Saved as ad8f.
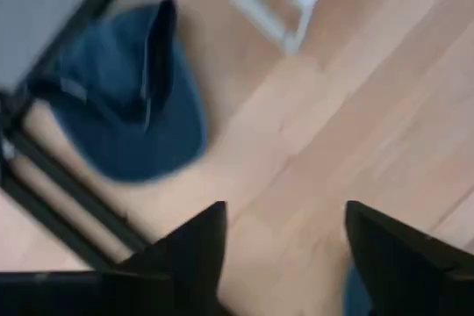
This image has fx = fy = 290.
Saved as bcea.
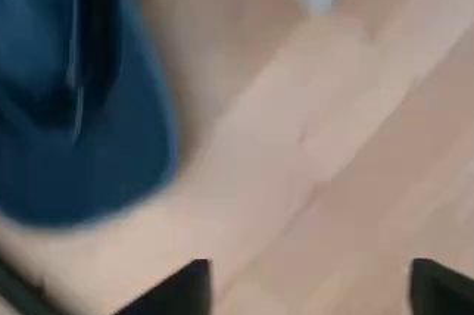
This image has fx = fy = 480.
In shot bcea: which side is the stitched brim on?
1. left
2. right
1. left

